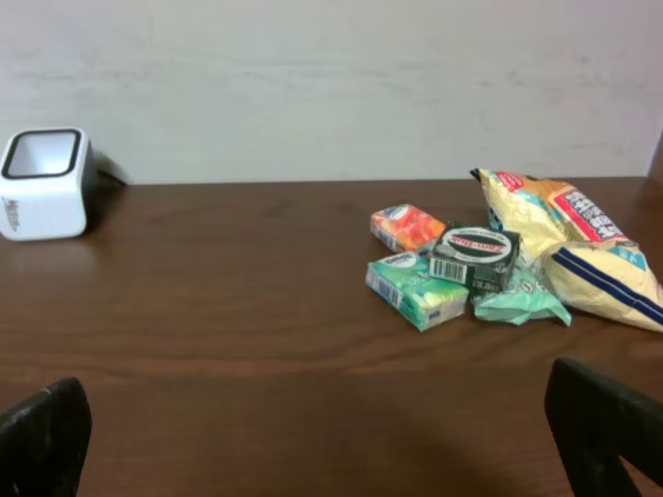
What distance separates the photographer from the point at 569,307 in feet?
1.321

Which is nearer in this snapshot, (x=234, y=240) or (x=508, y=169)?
(x=234, y=240)

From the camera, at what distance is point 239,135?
0.561 meters

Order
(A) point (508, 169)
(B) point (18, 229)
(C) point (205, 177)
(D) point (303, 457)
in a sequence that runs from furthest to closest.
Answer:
(A) point (508, 169), (C) point (205, 177), (B) point (18, 229), (D) point (303, 457)

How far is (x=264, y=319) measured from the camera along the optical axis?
0.370 meters

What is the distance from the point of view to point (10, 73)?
19.21 inches

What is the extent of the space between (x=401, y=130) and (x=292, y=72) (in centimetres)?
16.0

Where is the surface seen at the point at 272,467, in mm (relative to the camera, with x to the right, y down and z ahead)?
(-34, 128, 260)

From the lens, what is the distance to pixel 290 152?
1.911 ft

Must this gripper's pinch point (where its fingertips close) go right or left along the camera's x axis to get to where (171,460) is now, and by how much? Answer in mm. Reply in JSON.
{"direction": "left", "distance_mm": 89}

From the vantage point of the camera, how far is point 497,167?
63.8cm

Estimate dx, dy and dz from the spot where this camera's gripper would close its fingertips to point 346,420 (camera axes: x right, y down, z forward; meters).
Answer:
(0.015, 0.077, 0.196)

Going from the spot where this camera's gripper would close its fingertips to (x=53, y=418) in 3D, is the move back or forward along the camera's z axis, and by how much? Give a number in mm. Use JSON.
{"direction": "back", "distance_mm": 18}

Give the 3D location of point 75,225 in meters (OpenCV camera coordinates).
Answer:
(-0.262, -0.023, 0.442)

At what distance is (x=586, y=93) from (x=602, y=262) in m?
0.345

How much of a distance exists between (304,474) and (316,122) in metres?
0.421

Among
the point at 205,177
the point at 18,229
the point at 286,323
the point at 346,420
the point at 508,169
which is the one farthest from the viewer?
the point at 508,169

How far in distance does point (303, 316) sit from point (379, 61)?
13.04 inches

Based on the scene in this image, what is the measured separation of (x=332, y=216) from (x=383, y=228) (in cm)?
8.2

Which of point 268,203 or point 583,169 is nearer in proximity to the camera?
point 268,203

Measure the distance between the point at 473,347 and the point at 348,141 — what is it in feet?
1.076

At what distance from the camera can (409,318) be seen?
370 mm

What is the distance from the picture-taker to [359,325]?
37.1 centimetres

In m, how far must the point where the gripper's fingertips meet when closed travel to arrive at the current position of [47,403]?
0.049

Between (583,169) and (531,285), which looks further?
(583,169)

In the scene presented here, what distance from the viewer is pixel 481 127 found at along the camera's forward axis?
0.602 metres

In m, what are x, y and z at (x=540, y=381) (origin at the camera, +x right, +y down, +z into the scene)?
(0.150, 0.096, 0.329)
